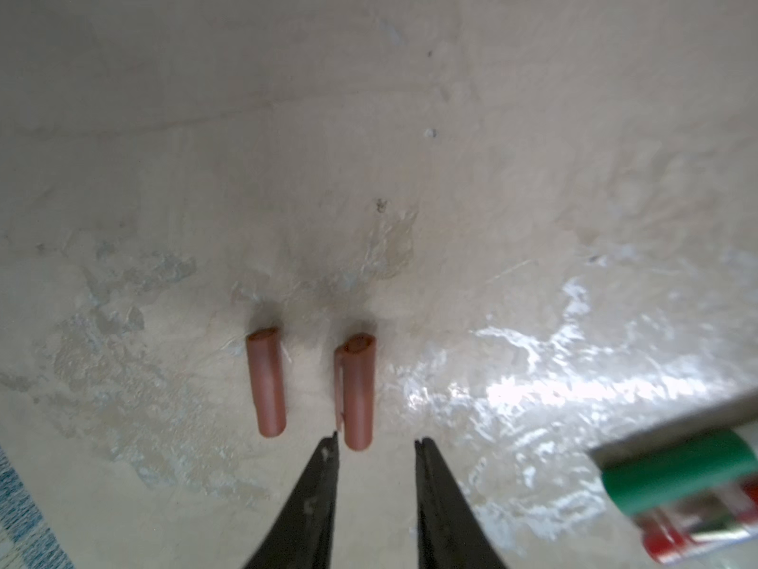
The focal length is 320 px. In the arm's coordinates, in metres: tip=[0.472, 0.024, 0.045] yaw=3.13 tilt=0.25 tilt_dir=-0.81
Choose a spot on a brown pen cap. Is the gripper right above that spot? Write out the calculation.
Brown pen cap: at (263, 342)
Going straight down, the gripper lands at: (387, 394)
Offset right in the picture ≈ -0.043 m
Offset up in the picture ≈ 0.022 m
Picture right, in the arm's axes = (cos(yaw), sin(yaw)) = (cos(3.13), sin(3.13)) = (-1.000, 0.012)
Picture up, in the arm's axes = (-sin(yaw), cos(yaw)) = (-0.012, -1.000)
Move = offset right × picture right + offset up × picture up = -0.043 × (-1.000, 0.012) + 0.022 × (-0.012, -1.000) = (0.043, -0.023) m
Goal = tip + move = (0.472, 0.024) + (0.043, -0.023) = (0.515, 0.001) m
Length of the move = √(0.043² + (-0.023)²) = 0.049 m
Lined up (within 0.02 m)? 0.049 ≥ 0.02, so no
